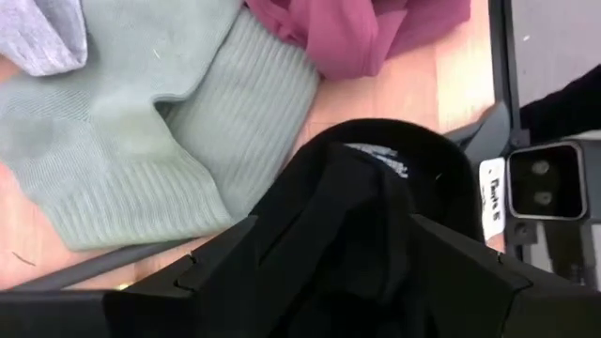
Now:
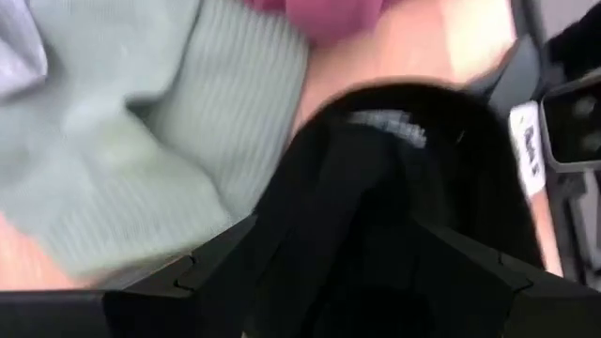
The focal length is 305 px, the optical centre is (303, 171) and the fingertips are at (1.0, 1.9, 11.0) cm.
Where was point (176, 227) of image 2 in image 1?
[177, 217]
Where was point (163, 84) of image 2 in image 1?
[187, 90]
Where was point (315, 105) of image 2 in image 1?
[316, 129]
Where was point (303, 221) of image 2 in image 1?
[293, 228]
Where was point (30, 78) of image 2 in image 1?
[70, 65]
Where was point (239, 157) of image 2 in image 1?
[244, 163]
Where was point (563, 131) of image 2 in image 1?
[522, 186]
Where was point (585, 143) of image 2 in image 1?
[538, 198]
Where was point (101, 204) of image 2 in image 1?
[112, 187]
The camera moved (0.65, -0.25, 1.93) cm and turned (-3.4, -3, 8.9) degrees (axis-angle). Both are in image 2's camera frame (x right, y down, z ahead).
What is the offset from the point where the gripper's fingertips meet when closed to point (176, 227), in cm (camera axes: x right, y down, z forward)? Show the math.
Match in image 1: (177, 217)
Lens distortion: small
Corrected for the turn = (177, 217) rotated by (3.4, 3, -8.9) degrees = (203, 215)
Shift in x = 203 − 176 = 27 px
Pixels from centre = 203 − 303 = -100 px
Depth = (focal length × move right − pixels from centre × move ahead) / shift = (305 × 0.65 − (-100) × 1.93) / 27 = (198.25 − (-193)) / 27 = 391.25 / 27 = 14.5 cm
Right of the camera = (x − centre x) × depth / focal length = (176 − 303) × 14.5 / 305 = -6.0 cm
Down from the camera = (y − centre y) × depth / focal length = (227 − 171) × 14.5 / 305 = 2.7 cm
From the fingertips = (right, down, depth) − fingertips = (-6.0, 2.7, 14.5) − (1.0, 1.9, 11.0) = (-7.0, 0.8, 3.5) cm
Between the fingers? no
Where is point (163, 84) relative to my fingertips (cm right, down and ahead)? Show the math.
Match in image 1: (187, 90)
Lens distortion: small
Corrected for the turn = (187, 90) rotated by (3.4, 3, -8.9) degrees = (191, 90)
Shift in x = 191 − 163 = 28 px
Pixels from centre = 191 − 303 = -112 px
Depth = (focal length × move right − pixels from centre × move ahead) / shift = (305 × 0.65 − (-112) × 1.93) / 28 = (198.25 − (-216.16)) / 28 = 414.41 / 28 = 14.8 cm
Right of the camera = (x − centre x) × depth / focal length = (163 − 303) × 14.8 / 305 = -6.8 cm
Down from the camera = (y − centre y) × depth / focal length = (84 − 171) × 14.8 / 305 = -4.2 cm
From the fingertips = (right, down, depth) − fingertips = (-6.8, -4.2, 14.8) − (1.0, 1.9, 11.0) = (-7.8, -6.1, 3.8) cm
Between the fingers? no
